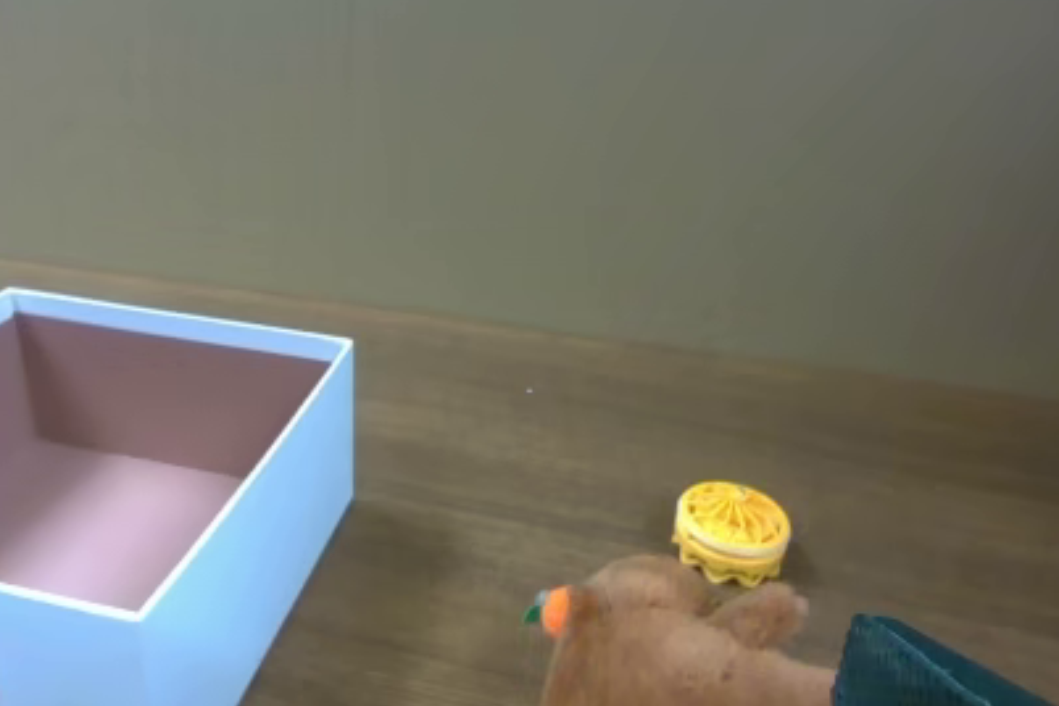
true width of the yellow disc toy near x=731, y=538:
49 mm.
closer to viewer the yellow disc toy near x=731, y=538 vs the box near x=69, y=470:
The yellow disc toy.
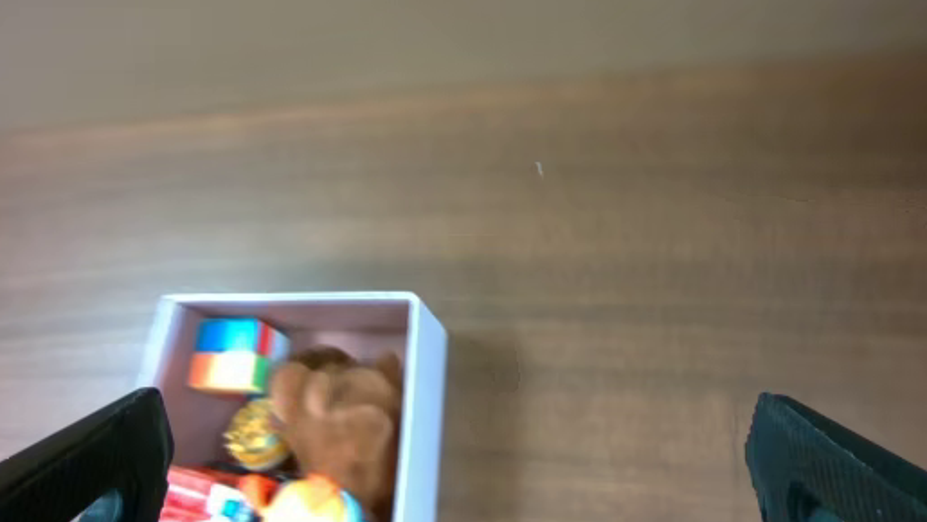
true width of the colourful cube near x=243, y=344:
67 mm.
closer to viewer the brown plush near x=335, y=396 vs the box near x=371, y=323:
The brown plush.
